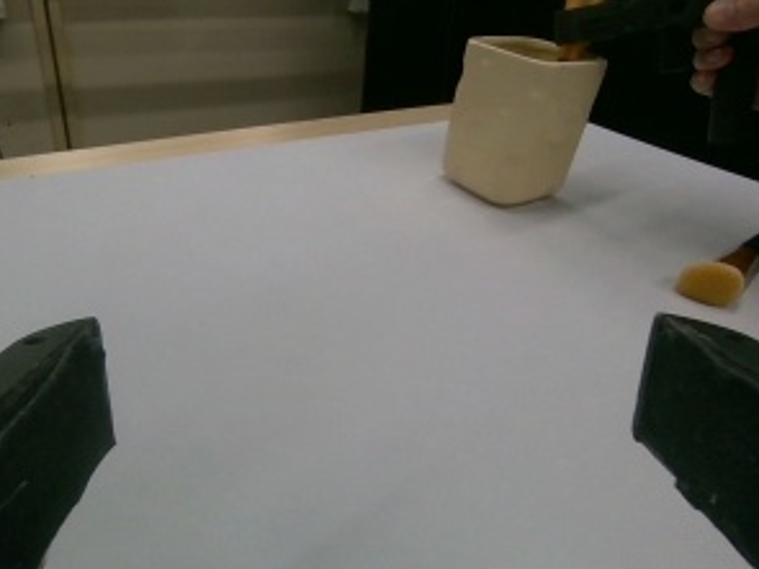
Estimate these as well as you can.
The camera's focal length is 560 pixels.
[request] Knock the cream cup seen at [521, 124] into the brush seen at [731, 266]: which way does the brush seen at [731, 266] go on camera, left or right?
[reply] right
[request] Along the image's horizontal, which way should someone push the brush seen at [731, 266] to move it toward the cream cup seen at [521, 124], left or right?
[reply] left
